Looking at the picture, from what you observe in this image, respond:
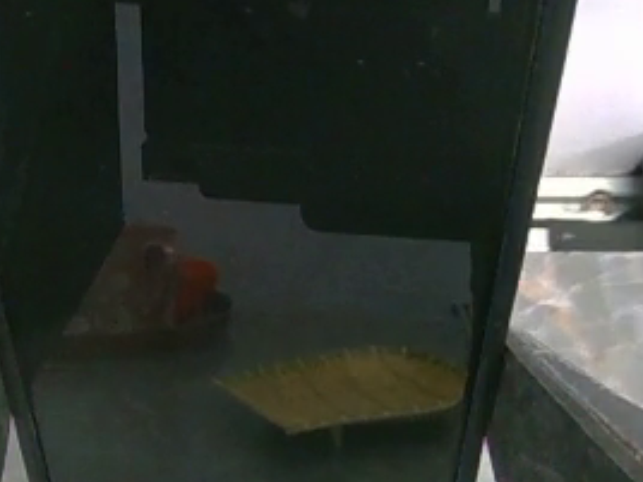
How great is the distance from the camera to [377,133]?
0.113 m

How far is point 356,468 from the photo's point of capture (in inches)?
6.04

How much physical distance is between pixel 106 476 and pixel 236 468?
22mm

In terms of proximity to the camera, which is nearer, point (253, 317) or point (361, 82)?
point (361, 82)

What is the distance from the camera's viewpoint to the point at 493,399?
144mm

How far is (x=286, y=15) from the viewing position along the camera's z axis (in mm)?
104

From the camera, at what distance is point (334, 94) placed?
0.110 metres

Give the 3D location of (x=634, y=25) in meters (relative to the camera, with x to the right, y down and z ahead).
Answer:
(0.109, -0.076, 0.334)

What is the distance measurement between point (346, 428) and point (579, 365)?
0.243m

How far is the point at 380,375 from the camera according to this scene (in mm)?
140

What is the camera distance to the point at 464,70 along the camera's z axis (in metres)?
0.108

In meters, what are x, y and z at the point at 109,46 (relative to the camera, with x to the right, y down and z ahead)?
(-0.024, -0.022, 0.106)

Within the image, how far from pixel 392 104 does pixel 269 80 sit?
0.048 ft

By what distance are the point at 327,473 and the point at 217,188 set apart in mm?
59

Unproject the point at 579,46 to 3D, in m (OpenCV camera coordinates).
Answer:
(0.093, -0.071, 0.347)

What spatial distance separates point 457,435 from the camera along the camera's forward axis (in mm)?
148

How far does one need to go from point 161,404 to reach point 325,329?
0.030 m

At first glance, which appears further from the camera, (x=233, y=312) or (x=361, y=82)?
(x=233, y=312)

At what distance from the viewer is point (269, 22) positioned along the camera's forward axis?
0.104m

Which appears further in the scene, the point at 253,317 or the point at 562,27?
the point at 253,317
